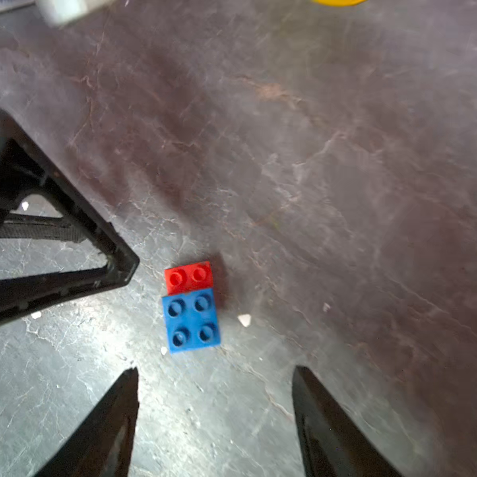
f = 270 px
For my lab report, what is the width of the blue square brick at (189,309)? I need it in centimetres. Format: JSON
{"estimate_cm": 3.1}
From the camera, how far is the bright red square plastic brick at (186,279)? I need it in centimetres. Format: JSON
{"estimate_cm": 18.1}
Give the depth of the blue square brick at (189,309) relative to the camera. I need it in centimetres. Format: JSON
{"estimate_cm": 16.1}
